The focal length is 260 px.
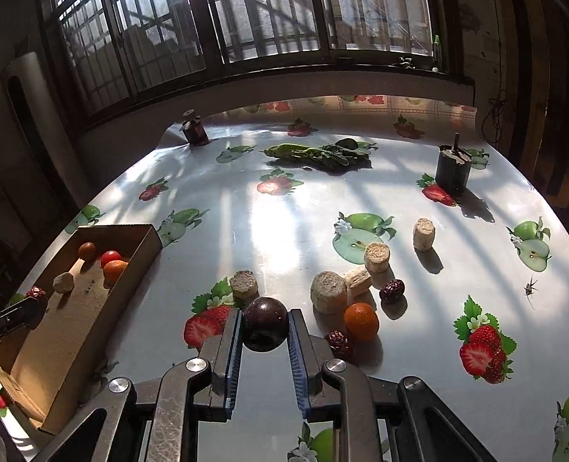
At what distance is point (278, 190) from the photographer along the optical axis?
0.39 meters

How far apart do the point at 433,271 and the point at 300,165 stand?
0.969 ft

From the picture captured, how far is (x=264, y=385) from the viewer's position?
0.18 metres

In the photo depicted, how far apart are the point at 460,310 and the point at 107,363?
36.2 cm

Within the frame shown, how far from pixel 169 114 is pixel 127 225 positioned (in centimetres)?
126.4

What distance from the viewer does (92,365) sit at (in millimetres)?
183

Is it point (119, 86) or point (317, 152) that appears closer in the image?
point (317, 152)

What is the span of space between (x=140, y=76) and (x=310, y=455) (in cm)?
198.2

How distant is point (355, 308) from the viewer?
196 millimetres

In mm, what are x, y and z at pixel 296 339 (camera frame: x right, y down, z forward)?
(5, 43, 95)

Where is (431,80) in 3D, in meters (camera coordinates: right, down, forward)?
(0.711, -0.725, 0.920)

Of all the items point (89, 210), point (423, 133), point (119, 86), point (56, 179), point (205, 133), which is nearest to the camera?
point (89, 210)

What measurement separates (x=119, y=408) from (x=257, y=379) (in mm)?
155

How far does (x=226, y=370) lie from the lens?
7.3cm

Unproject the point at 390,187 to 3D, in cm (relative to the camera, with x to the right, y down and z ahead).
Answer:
(16.3, -6.8, 36.5)

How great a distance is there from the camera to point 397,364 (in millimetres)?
175

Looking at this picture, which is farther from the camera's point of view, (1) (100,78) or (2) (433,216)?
(1) (100,78)

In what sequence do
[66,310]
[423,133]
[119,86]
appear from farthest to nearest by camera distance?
[119,86]
[423,133]
[66,310]

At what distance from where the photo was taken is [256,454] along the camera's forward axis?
13.3 cm

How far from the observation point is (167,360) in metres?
0.20

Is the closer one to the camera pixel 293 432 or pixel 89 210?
pixel 293 432

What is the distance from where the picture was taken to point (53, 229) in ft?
3.66

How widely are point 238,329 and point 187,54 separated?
166.8 cm
